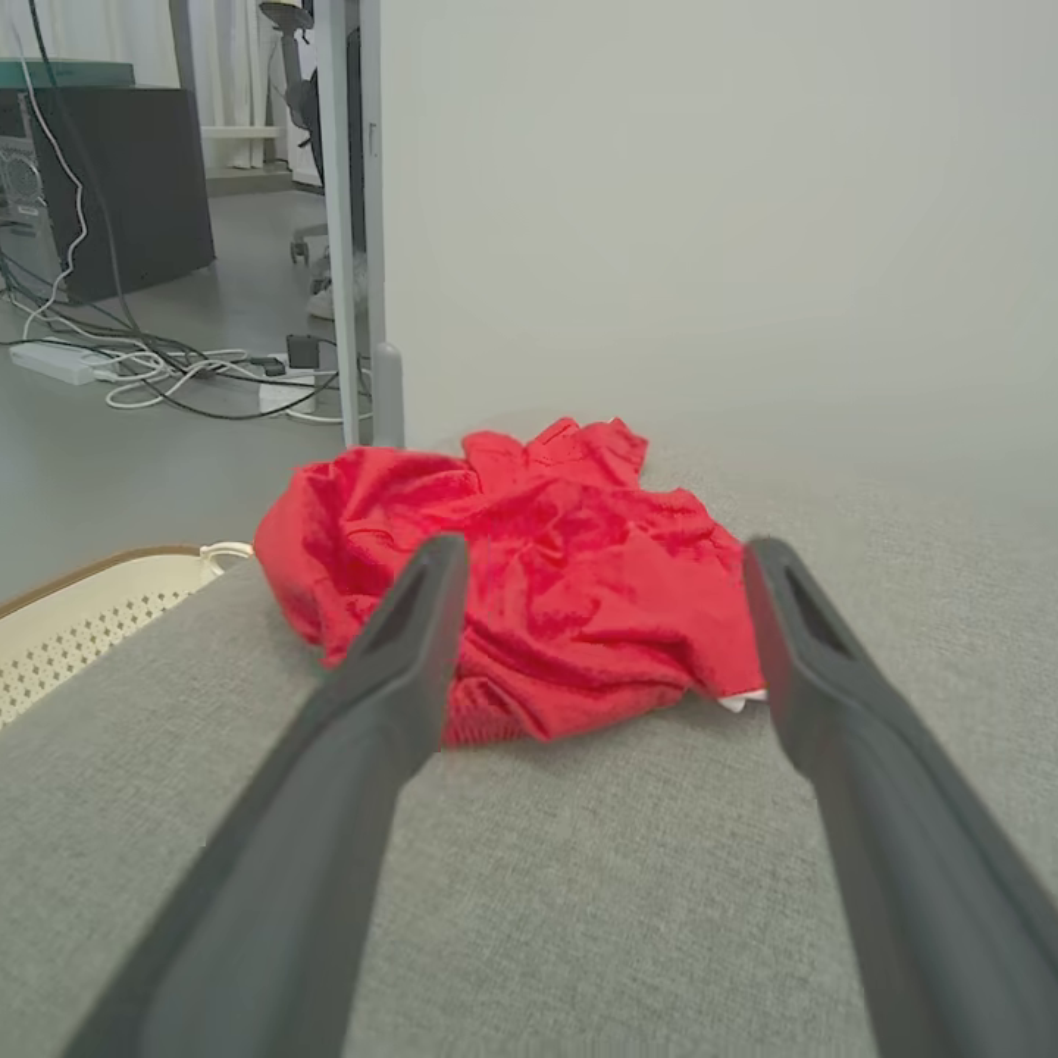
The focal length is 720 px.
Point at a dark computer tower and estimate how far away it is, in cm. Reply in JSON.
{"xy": [122, 130], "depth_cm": 163.0}
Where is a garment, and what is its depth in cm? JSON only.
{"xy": [606, 597], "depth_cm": 29.0}
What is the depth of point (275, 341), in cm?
159.2
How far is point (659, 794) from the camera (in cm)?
24.2
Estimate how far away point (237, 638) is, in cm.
28.7
